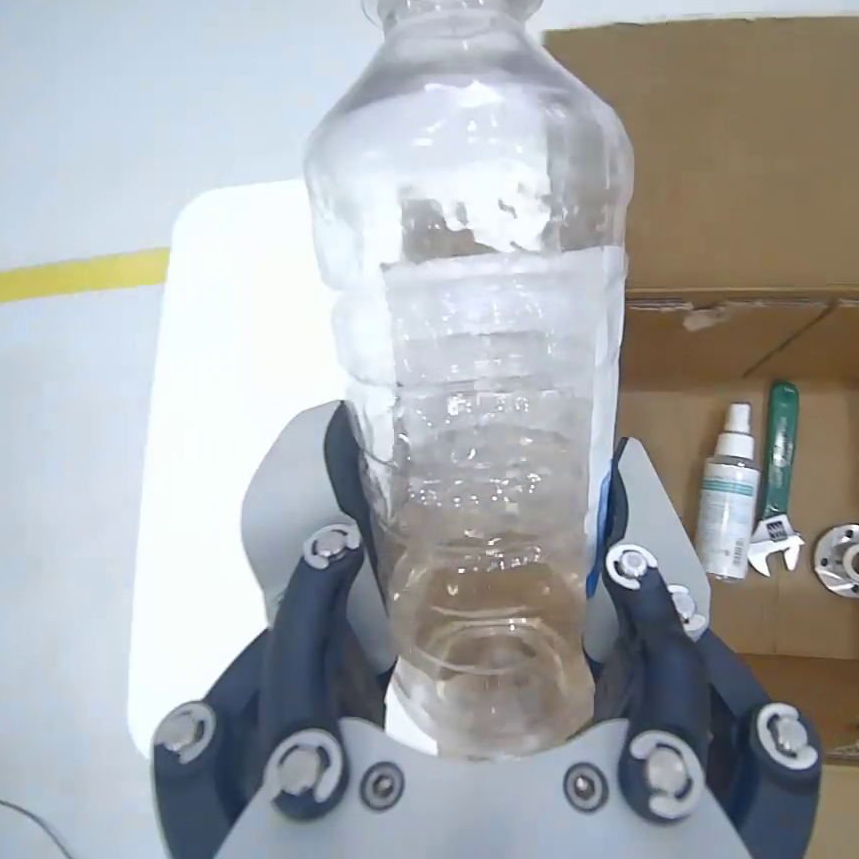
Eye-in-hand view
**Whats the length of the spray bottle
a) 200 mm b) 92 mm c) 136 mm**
c

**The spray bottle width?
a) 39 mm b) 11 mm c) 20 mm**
a

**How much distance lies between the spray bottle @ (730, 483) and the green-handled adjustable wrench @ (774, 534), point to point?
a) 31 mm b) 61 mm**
b

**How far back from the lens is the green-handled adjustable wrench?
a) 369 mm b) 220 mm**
a

